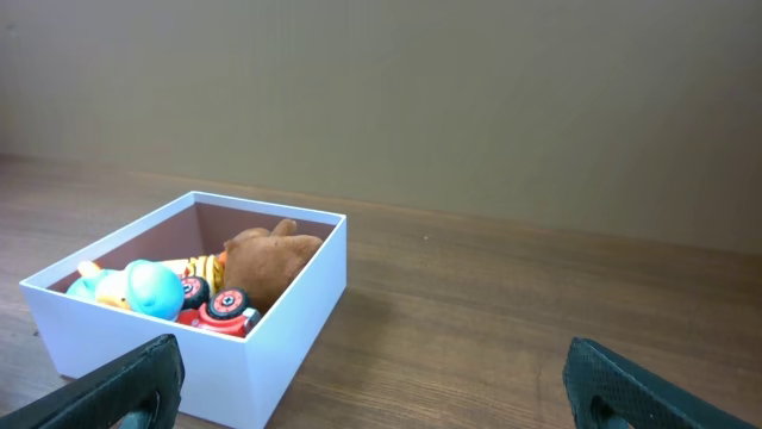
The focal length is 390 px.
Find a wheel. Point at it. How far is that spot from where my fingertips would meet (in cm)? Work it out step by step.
Where the fingertips would meet: at (376, 355), depth ≈ 9.5 cm
Wheel: at (229, 304), depth ≈ 30.8 cm
Ahead = object depth - fingertip depth = 30.8 - 9.5 = 21.3 cm
Right of the fingertips ≈ -11.8 cm
Down from the fingertips ≈ 3.8 cm
Straight-line distance = √(ahead² + right² + down²) = √(21.3² + (-11.8)² + 3.8²) = 24.6 cm
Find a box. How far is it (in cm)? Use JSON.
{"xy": [239, 368], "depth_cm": 24.6}
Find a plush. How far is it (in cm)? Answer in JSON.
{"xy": [266, 257], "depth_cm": 34.9}
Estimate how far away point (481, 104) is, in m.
0.550
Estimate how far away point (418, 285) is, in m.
0.449
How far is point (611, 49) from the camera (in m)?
0.482
